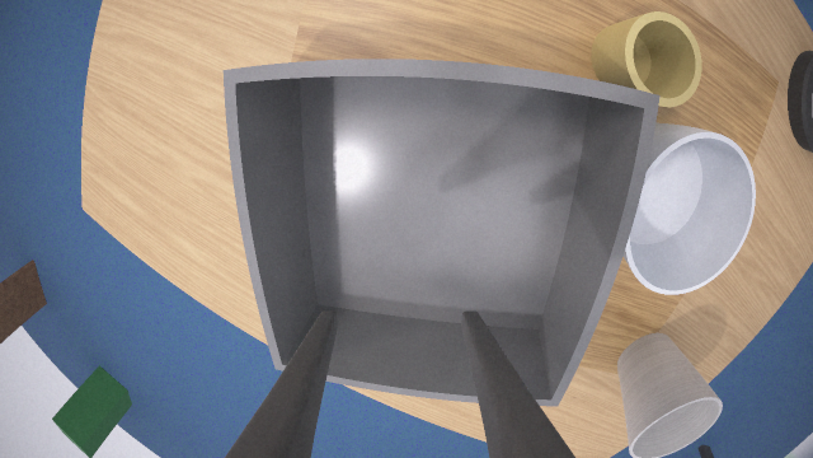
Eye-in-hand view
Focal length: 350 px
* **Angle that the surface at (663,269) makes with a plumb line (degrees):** 4
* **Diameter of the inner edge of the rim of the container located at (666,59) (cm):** 4.0
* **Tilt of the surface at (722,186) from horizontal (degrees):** 85
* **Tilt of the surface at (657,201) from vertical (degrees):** 90
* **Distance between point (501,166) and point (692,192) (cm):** 15.0
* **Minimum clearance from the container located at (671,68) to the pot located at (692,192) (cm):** 1.5
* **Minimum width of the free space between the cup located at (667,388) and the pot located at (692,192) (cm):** 8.3
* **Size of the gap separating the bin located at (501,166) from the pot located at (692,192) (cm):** 0.6
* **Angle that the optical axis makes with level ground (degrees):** 63
